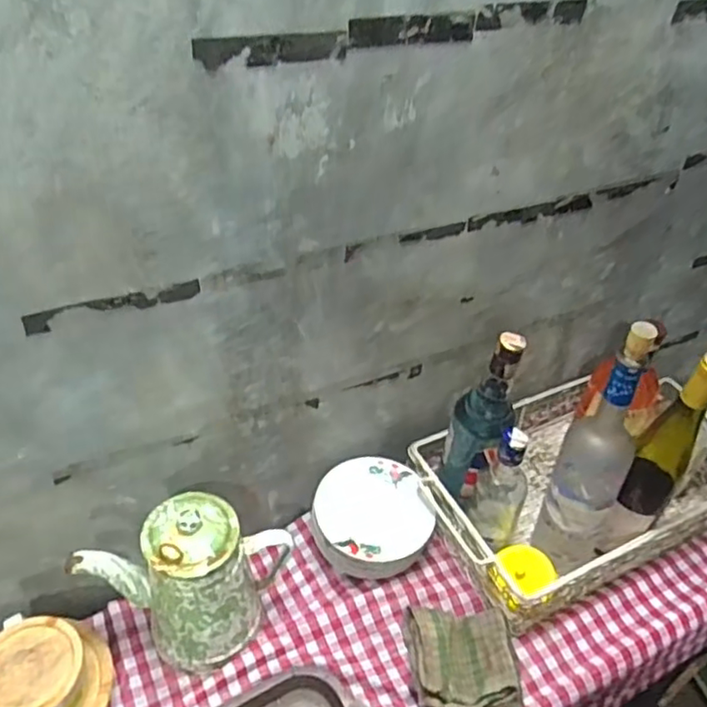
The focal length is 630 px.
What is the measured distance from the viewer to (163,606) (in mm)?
670

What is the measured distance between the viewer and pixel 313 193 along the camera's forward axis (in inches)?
22.62

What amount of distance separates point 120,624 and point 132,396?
32.6 cm

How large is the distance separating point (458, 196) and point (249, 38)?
0.281m

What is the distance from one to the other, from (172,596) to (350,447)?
11.81 inches

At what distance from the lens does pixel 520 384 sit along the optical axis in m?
0.943

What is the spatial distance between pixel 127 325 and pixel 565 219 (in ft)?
1.709

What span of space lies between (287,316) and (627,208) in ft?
1.570

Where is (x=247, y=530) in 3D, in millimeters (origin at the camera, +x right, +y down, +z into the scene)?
(-140, 233, 828)

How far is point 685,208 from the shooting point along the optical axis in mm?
867

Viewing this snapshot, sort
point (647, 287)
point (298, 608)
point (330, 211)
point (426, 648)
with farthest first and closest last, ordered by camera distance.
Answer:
point (647, 287)
point (298, 608)
point (426, 648)
point (330, 211)

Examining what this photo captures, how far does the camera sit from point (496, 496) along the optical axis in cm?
76.5

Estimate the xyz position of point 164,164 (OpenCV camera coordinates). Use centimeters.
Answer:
(-14.8, -14.8, 49.5)

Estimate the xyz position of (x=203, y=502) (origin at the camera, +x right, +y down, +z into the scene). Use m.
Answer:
(-0.157, 0.156, 0.659)

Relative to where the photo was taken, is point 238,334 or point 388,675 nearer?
point 238,334

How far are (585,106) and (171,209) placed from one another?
441mm

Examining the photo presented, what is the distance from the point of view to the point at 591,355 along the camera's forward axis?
3.206ft

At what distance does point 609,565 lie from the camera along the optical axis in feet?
2.490

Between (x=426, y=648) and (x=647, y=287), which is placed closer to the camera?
(x=426, y=648)

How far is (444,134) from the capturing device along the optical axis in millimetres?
603

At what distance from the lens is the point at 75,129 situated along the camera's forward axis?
0.449m

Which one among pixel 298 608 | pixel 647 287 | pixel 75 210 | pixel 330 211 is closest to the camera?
pixel 75 210

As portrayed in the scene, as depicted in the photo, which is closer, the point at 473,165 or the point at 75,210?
the point at 75,210
